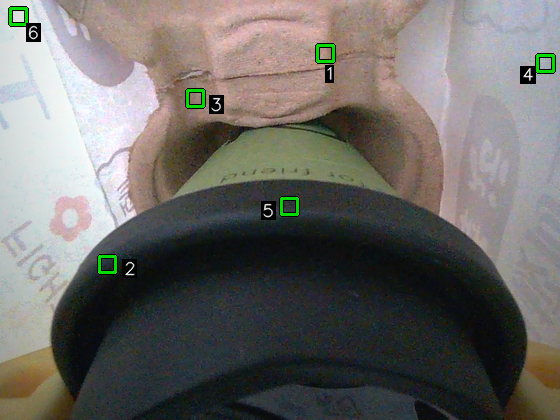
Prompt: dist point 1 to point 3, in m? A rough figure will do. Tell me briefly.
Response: Just about 0.05 m.

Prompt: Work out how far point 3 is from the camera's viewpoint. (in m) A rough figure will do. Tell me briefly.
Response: About 0.11 m.

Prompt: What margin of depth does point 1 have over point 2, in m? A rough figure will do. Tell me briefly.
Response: Something like 0.05 m.

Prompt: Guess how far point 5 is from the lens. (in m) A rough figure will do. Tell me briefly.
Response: 0.05 m, roughly.

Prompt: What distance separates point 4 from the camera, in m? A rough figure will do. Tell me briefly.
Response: 0.13 m, roughly.

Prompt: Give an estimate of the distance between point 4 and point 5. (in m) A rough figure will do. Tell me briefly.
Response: About 0.13 m, straight-line.

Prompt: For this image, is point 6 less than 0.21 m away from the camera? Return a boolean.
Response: True

